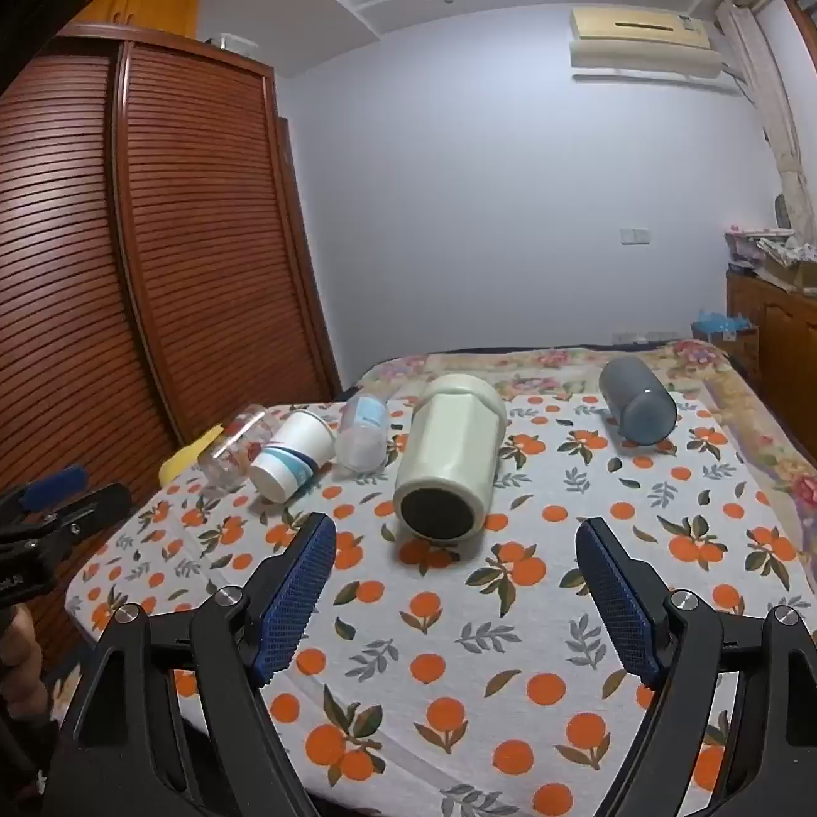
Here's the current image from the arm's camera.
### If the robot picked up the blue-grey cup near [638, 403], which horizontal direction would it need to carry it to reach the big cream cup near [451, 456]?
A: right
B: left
B

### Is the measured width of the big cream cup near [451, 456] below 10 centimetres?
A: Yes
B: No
A

